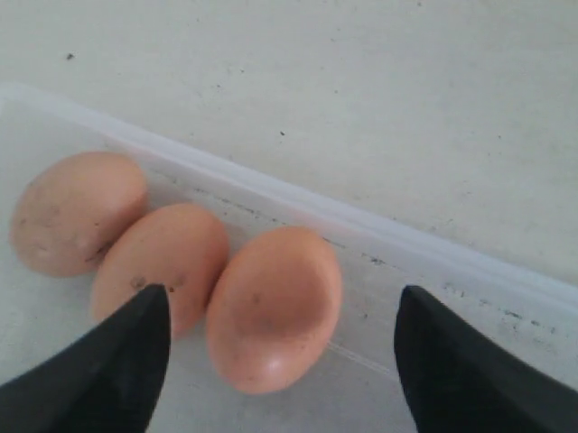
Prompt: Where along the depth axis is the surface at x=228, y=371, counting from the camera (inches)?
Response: 5.6 inches.

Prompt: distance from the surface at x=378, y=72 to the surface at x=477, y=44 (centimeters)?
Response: 4.4 centimeters.

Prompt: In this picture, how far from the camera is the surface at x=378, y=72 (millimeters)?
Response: 203 millimeters.

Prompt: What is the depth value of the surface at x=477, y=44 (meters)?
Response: 0.199 meters.

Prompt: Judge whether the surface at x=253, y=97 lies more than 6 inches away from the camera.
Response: Yep.

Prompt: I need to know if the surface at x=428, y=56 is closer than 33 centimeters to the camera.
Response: Yep.

